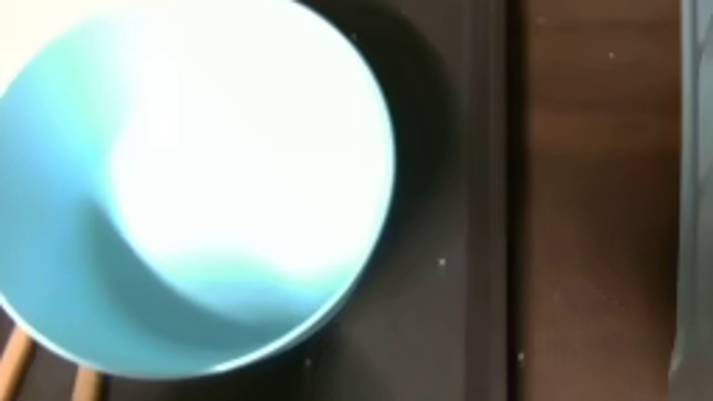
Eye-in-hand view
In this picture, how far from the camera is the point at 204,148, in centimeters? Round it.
31
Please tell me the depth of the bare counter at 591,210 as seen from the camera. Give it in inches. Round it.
11
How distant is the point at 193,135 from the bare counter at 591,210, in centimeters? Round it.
13
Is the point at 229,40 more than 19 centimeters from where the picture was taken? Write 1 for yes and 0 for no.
1
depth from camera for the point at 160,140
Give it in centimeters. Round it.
31
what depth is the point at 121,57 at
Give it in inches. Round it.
11
